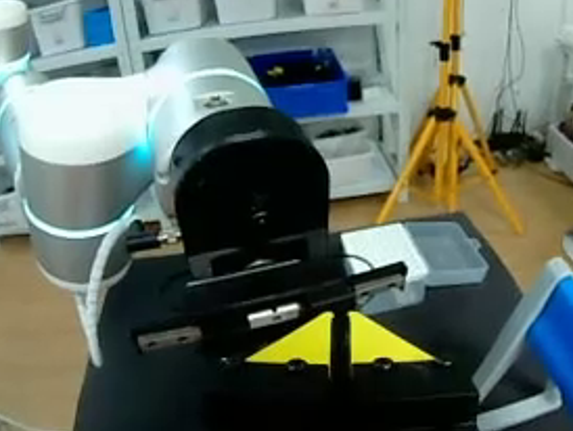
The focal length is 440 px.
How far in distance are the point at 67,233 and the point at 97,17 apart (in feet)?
5.679

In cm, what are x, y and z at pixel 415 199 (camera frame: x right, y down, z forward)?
(64.4, -7.4, 215.9)

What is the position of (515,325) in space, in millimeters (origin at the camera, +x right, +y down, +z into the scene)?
(197, 102, 344)

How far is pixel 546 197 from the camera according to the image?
2.080 metres

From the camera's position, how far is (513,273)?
5.628 feet

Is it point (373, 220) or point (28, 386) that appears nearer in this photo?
point (28, 386)

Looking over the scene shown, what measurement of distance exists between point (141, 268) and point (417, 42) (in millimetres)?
2029

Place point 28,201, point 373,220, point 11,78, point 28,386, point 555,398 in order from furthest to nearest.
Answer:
point 373,220 → point 28,386 → point 11,78 → point 555,398 → point 28,201

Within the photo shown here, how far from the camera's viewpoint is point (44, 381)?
1478 millimetres

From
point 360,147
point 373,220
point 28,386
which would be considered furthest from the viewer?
point 360,147

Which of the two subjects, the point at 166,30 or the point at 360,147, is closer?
the point at 166,30

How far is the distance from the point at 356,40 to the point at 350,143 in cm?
57.7

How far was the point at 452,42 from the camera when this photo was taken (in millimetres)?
1719

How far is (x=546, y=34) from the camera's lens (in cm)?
223.2

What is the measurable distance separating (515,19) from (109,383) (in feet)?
8.740

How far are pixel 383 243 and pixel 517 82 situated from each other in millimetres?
2312

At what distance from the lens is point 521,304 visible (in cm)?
33.6

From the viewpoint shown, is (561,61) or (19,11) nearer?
(19,11)

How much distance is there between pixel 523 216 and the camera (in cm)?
199.9

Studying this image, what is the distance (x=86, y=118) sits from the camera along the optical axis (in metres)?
0.285

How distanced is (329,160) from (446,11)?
3.026 ft

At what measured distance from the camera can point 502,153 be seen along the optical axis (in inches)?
94.79

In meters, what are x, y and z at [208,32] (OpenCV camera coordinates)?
(-0.341, -0.743, 1.698)
